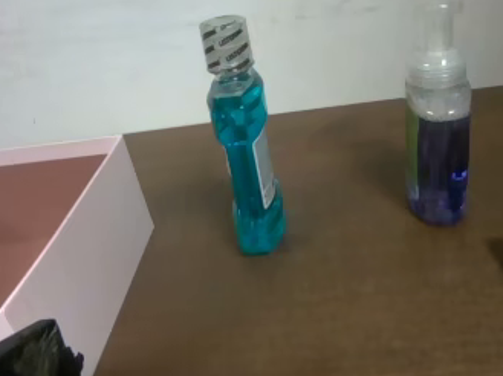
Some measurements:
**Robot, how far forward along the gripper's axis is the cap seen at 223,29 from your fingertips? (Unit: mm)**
257 mm.

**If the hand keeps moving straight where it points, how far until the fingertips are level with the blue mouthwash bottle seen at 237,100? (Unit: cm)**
24.3 cm.

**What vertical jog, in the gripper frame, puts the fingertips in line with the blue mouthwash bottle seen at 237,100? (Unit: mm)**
26 mm down.

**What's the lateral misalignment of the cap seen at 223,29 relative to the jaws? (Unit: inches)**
2.1 in left.

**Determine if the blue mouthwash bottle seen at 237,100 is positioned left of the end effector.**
Yes.

